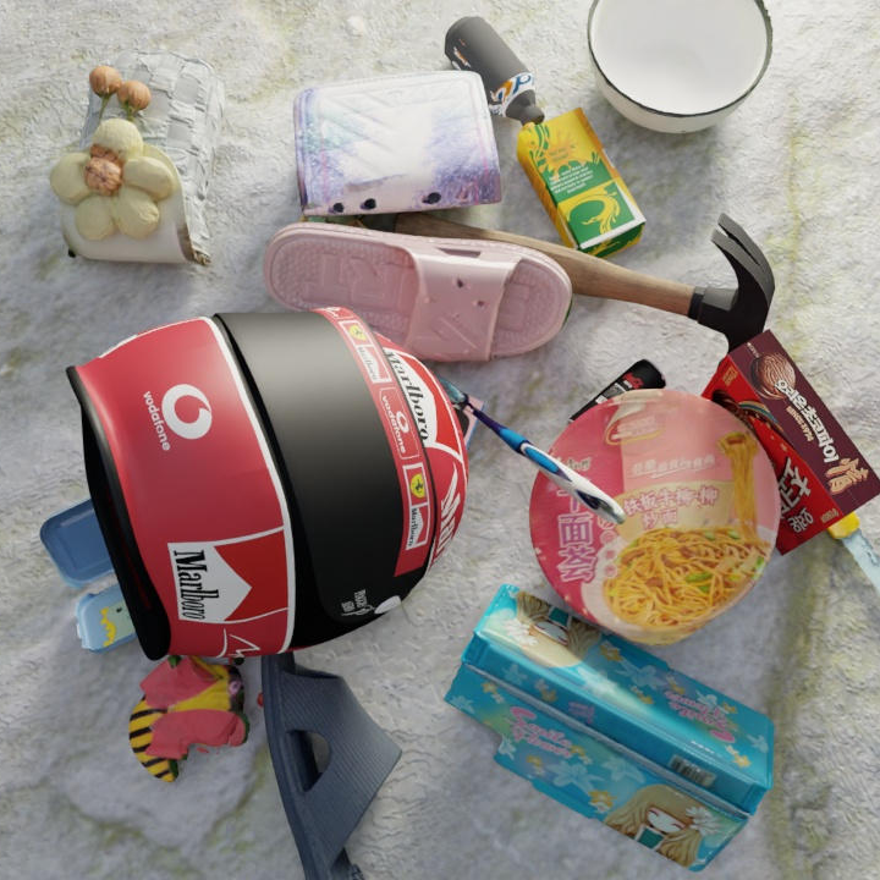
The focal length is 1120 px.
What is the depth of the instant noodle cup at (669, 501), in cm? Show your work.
Opposite edges: (655, 389), (655, 644)
Physical size: about 18.7 cm
Apparent size = 644 - 389 = 255 px
Distance = focal length * physical size / apparent size = 1120 * 18.7 / 255 = 82.1 cm
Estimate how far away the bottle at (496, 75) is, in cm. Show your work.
Opposite edges: (456, 21), (538, 123)
Physical size: about 11.1 cm
Apparent size = sqrt((538 - 456)^2 + (123 - 21)^2) = 131 px
Distance = focal length * physical size / apparent size = 1120 * 11.1 / 131 = 94.9 cm
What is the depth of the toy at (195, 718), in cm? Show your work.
Opposite edges: (171, 656), (171, 782)
Physical size: about 9.1 cm
Apparent size = 782 - 656 = 126 px
Distance = focal length * physical size / apparent size = 1120 * 9.1 / 126 = 80.9 cm
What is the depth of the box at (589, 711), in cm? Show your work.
Opposite edges: (464, 651), (755, 809)
Physical size: about 24.0 cm
Apparent size = sqrt((755 - 464)^2 + (809 - 651)^2) = 331 px
Distance = focal length * physical size / apparent size = 1120 * 24.0 / 331 = 81.2 cm
